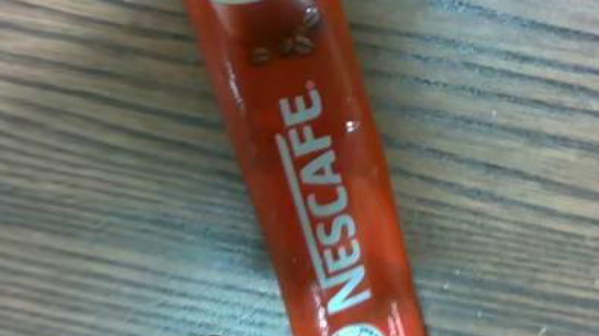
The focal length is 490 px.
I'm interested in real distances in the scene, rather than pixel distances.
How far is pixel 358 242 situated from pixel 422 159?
0.075 feet

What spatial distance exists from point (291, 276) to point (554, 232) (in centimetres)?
5.9

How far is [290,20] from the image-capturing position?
0.294 ft

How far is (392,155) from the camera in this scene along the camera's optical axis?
0.106 metres

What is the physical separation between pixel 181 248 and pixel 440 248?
6.0 cm

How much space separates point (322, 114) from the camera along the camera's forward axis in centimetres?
9.4

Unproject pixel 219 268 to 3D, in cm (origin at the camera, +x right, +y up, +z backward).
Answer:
(-1.9, -2.4, -11.6)

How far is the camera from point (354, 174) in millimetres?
98

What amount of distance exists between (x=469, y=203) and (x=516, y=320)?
3.1cm

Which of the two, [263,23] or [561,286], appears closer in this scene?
[263,23]

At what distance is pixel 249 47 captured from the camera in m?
0.091

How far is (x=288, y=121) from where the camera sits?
94 millimetres

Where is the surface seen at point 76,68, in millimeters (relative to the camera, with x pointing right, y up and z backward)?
(-48, 21, -106)

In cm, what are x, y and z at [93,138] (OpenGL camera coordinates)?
(-4.6, 0.7, -11.0)

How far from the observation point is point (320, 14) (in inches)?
3.58

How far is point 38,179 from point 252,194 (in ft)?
0.169

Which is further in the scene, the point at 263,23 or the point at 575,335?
the point at 575,335

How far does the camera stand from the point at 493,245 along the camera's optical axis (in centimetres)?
10.9

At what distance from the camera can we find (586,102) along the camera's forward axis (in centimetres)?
10.1

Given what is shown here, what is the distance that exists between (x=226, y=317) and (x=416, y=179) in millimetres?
56
